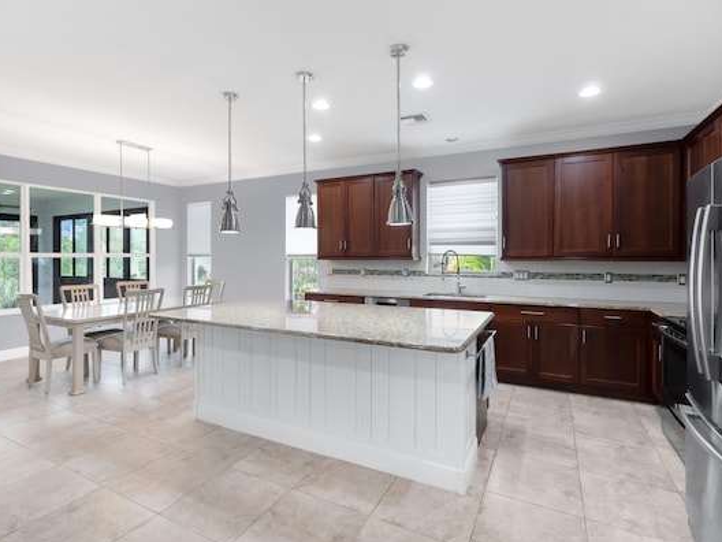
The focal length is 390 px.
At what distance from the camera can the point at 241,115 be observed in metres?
3.85

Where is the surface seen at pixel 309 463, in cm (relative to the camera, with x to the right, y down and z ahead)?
(-34, 126, 266)

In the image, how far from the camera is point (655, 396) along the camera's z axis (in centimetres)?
358

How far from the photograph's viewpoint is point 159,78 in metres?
2.99

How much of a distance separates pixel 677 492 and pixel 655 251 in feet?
7.42

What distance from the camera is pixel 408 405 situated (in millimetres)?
2484

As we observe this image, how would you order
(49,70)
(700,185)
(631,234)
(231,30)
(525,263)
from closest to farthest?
(700,185) < (231,30) < (49,70) < (631,234) < (525,263)

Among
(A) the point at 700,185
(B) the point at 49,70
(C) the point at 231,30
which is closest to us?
(A) the point at 700,185

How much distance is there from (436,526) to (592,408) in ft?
7.46

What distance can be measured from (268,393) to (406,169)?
3.31 meters

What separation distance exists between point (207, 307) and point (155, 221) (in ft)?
7.87

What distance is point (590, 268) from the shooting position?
4324mm

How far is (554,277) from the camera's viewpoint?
4474 millimetres

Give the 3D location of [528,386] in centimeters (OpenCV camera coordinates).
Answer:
(171, 117, 412)

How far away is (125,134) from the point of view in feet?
14.5

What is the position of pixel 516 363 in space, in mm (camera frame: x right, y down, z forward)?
(1588, 936, 4113)

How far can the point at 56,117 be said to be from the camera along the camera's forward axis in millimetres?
3832

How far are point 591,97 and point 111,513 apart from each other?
14.8 ft

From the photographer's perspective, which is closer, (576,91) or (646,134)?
(576,91)

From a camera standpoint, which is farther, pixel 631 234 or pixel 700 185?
pixel 631 234

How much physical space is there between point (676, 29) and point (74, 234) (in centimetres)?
720

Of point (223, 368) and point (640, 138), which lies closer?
point (223, 368)

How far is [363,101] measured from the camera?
11.4 feet
